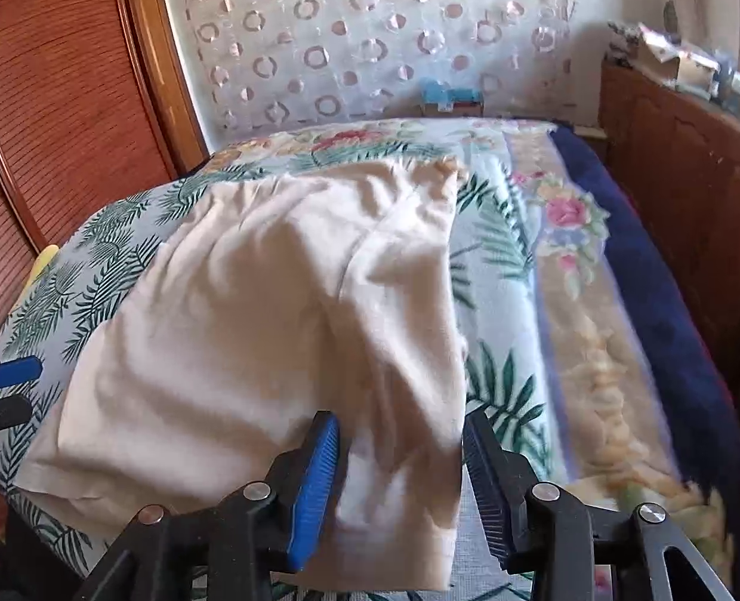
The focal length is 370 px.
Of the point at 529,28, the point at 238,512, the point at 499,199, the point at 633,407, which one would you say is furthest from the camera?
the point at 529,28

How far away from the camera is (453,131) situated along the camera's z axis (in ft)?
3.681

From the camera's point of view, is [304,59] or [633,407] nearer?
[633,407]

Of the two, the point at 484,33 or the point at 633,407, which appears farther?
the point at 484,33

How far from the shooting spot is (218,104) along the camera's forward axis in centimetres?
196.5

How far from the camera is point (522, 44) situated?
144.6 centimetres

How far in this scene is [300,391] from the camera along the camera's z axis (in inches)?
5.76

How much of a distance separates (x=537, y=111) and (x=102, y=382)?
2.116 metres

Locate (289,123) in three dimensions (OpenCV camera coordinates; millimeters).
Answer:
(-498, -1072, 2017)

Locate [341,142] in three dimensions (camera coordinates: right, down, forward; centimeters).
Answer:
(-10.2, -53.3, 116.3)

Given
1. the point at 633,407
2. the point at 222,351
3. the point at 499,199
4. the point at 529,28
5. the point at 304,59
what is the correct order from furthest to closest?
the point at 304,59
the point at 529,28
the point at 633,407
the point at 499,199
the point at 222,351

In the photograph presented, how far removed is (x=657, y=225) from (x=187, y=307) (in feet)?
5.344

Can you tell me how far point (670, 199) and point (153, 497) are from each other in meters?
1.619

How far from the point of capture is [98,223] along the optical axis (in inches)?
19.12

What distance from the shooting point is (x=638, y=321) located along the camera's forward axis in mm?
476

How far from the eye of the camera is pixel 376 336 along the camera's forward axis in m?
0.137

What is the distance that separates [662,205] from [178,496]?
5.431 feet

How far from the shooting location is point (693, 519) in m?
0.240

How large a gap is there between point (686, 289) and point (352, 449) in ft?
4.684

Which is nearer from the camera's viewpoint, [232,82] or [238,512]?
[238,512]

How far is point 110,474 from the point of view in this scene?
0.134m

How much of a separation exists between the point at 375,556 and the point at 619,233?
791 mm

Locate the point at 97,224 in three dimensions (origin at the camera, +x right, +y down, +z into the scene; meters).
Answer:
(-0.459, -0.137, 0.487)
